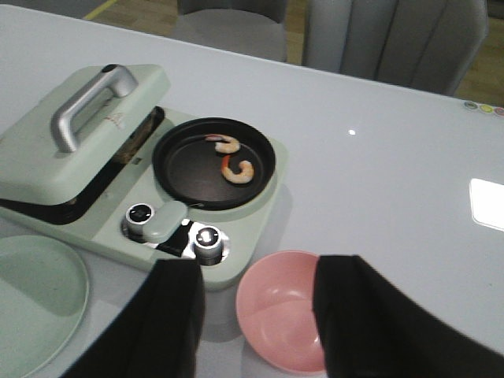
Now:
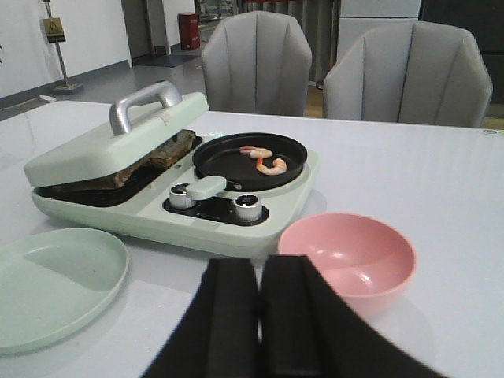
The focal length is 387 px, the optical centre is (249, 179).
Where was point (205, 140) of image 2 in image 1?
[166, 117]
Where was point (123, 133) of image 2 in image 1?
[69, 152]
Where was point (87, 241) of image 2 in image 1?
[44, 250]
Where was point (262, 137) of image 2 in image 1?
[230, 124]
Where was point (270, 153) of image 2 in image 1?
[237, 148]
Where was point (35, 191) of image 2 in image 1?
out of view
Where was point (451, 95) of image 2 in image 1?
[444, 30]
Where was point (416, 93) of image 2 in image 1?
[408, 20]
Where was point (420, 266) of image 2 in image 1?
hidden
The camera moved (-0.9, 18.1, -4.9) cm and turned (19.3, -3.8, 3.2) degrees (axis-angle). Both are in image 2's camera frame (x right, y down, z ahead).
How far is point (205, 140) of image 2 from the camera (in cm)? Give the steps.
Same point in image 1: (166, 117)
Lens distortion: small
Without the rotation = (166, 117) rotated by (-19.3, 3.8, -3.2) degrees = (193, 253)
Disparity in y = 253 − 140 = 113 px
Pixels from centre = 253 − 179 = 74 px
Depth = (focal length × move down − pixels from centre × move ahead) ÷ disparity = (387 × 18.1 − 74 × (-4.9)) ÷ 113 = (7004.7 − (-362.6)) ÷ 113 = 7367.3 ÷ 113 = 65.2 cm
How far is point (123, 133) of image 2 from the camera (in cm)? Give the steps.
Same point in image 1: (69, 152)
Lens distortion: small
Without the rotation = (69, 152) rotated by (-19.3, 3.8, -3.2) degrees = (96, 294)
Disparity in y = 294 − 133 = 161 px
Pixels from centre = 294 − 179 = 115 px
Depth = (focal length × move down − pixels from centre × move ahead) ÷ disparity = (387 × 18.1 − 115 × (-4.9)) ÷ 161 = (7004.7 − (-563.5)) ÷ 161 = 7568.2 ÷ 161 = 47.0 cm
